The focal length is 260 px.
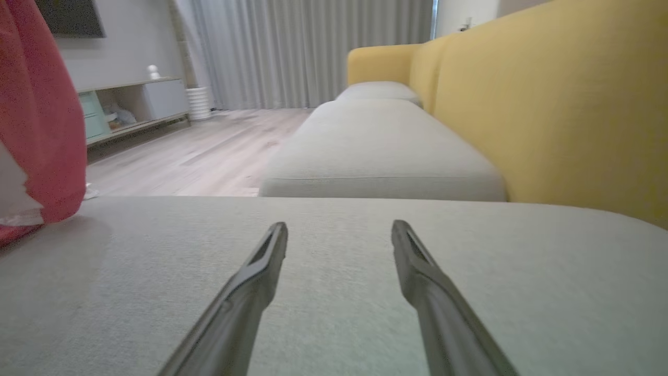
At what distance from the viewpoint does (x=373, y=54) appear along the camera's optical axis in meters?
2.455

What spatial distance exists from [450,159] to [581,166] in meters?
0.233

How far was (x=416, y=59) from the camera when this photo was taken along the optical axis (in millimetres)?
2014

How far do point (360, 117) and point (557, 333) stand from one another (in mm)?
889

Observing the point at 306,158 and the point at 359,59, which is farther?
the point at 359,59

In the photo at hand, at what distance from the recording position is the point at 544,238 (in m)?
0.281

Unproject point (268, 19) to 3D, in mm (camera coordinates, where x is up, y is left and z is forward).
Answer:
(2335, 807, 3106)

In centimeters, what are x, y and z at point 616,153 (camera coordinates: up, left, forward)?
(9.3, -47.0, 40.6)

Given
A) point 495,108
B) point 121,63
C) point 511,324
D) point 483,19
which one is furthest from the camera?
point 121,63

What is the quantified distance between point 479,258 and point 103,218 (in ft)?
1.595

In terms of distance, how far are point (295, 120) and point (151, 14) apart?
1.854 meters

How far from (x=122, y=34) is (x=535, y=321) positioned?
3448 millimetres

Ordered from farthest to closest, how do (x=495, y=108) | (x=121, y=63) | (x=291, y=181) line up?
(x=121, y=63), (x=495, y=108), (x=291, y=181)

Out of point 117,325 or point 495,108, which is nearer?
point 117,325

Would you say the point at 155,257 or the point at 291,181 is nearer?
the point at 155,257

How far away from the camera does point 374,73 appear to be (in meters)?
2.522

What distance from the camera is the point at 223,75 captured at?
3.483m

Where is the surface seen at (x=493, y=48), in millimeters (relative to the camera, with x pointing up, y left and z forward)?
(450, -448, 704)

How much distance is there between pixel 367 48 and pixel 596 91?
8.357ft

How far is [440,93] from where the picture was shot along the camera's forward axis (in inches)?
51.26

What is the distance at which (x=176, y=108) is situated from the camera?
8.430 ft

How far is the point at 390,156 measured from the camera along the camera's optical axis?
1.974ft

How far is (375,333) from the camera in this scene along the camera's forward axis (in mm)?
182
